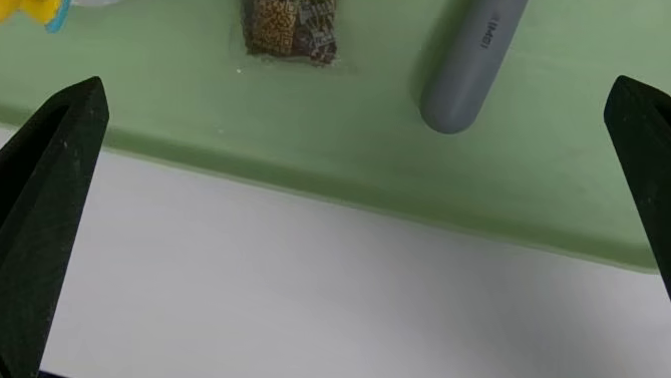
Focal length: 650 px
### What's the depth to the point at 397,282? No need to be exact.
0.31 meters, roughly.

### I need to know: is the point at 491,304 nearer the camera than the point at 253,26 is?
no

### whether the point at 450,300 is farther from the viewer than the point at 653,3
yes

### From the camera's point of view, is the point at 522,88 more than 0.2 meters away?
yes

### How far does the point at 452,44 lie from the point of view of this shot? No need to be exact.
The camera is 0.25 meters from the point at 452,44.

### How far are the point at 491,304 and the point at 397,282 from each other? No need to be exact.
Estimated: 0.04 meters.

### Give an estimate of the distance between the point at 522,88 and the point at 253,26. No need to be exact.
About 0.11 meters.

